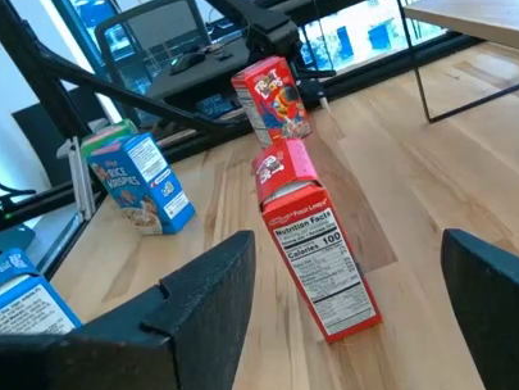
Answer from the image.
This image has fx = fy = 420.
Seen from the camera, the red box located at column 299, row 212 lies at a depth of 0.235 meters.
The distance from the camera to the blue box located at column 128, row 163 comes out to 0.468 meters.
To fit around the red box located at column 299, row 212, the fingers should spread 0.039 meters.
The real-world distance between the blue box located at column 128, row 163 and the red box located at column 299, row 212 is approximately 0.310 meters.
From one end to the other, the red box located at column 299, row 212 is roughly 0.139 meters.
Measured end to end, the blue box located at column 128, row 163 is approximately 0.128 meters.
